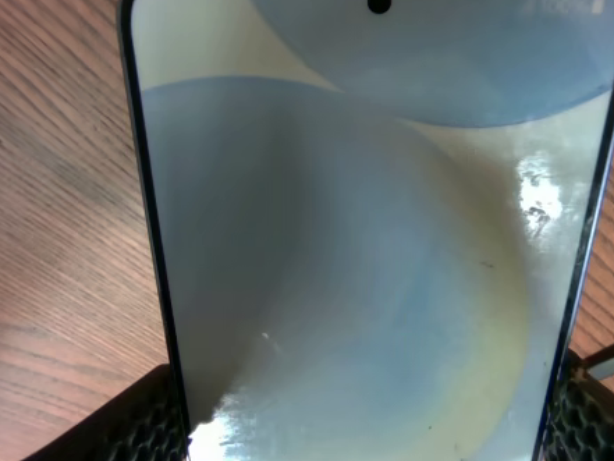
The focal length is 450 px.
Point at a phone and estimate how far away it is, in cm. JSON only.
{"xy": [378, 117], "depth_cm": 7.0}
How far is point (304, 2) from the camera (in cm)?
6.5
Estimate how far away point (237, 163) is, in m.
0.072
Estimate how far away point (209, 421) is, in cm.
9.1
